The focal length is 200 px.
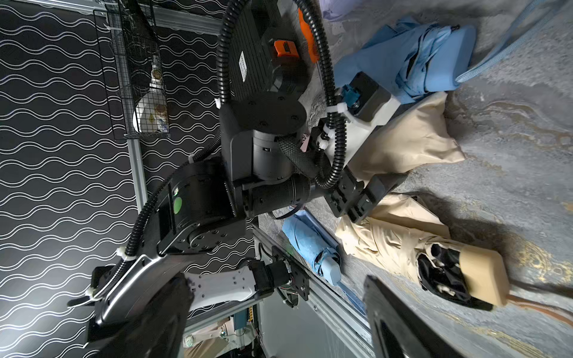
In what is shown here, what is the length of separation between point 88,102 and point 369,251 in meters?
0.82

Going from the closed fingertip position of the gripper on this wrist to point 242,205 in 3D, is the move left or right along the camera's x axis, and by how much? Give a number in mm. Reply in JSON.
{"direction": "left", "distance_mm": 33}

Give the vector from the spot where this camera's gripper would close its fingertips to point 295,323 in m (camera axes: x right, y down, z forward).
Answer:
(0.054, 0.380, 0.528)

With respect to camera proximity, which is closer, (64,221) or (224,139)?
(224,139)

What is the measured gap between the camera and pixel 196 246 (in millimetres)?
184

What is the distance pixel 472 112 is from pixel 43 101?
93.2 centimetres

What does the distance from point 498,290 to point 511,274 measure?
0.106ft

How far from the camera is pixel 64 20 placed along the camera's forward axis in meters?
0.57

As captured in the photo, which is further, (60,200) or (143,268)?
(60,200)

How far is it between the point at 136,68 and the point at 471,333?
0.91 metres

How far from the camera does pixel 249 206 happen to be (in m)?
0.19

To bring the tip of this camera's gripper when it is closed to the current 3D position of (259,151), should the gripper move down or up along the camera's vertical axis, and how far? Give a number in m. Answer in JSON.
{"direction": "up", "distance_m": 0.069}

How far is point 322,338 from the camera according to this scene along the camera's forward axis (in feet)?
1.63

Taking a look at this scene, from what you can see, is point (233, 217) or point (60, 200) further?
point (60, 200)

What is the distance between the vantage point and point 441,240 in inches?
8.56

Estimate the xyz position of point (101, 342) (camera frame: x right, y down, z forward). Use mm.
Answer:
(-234, 207, 266)

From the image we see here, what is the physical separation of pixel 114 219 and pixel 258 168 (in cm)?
70.7

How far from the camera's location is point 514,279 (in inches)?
7.64

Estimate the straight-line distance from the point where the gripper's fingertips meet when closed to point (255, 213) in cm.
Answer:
10.8

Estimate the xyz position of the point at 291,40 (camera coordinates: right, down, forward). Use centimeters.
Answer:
(2.8, -26.6, 42.3)

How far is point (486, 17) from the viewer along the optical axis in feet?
0.62

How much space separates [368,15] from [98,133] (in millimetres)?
762

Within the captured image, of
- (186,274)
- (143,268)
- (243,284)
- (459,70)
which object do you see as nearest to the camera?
(459,70)

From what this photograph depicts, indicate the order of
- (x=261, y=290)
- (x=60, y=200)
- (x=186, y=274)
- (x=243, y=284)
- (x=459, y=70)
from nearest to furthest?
1. (x=459, y=70)
2. (x=186, y=274)
3. (x=243, y=284)
4. (x=261, y=290)
5. (x=60, y=200)

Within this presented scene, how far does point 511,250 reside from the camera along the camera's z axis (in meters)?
0.19

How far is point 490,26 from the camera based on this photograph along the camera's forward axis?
189 millimetres

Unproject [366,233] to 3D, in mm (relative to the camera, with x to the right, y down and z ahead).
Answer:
(125, 77, 284)
